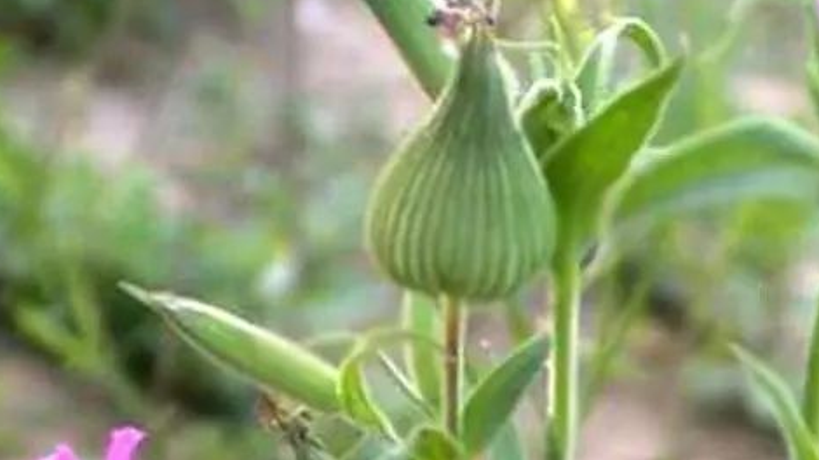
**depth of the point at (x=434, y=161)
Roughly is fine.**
12 inches

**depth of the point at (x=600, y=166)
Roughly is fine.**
13 inches

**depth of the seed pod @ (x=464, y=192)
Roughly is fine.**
12 inches

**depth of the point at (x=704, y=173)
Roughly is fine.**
12 inches

